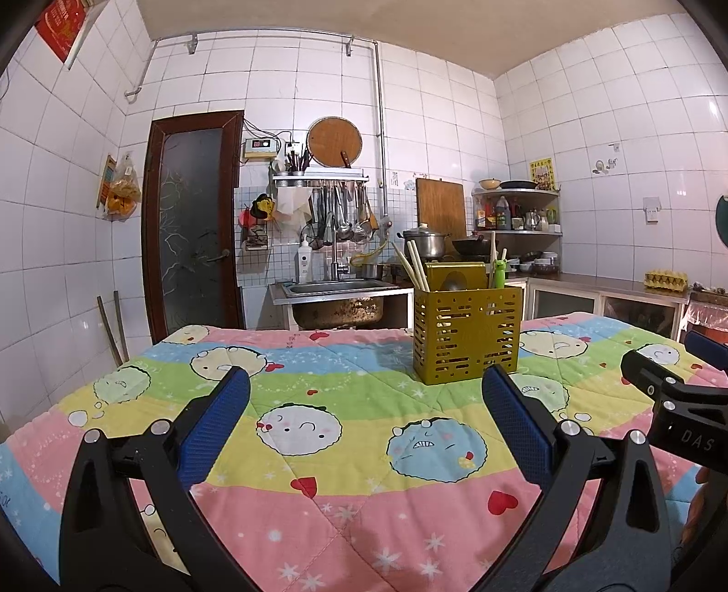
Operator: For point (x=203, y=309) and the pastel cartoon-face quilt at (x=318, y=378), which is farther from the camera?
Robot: The more distant is point (x=203, y=309).
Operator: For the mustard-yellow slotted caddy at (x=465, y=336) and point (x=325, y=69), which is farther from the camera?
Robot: The more distant is point (x=325, y=69).
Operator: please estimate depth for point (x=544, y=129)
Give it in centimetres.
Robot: About 172.5 cm from the camera.
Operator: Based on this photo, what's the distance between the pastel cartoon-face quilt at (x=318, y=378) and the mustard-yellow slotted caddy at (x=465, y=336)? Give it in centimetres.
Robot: It comes to 21.6 cm.
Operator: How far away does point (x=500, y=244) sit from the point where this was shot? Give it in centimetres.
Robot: 221.4 cm, roughly.
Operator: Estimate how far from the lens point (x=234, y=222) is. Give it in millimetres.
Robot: Maybe 1514 mm.
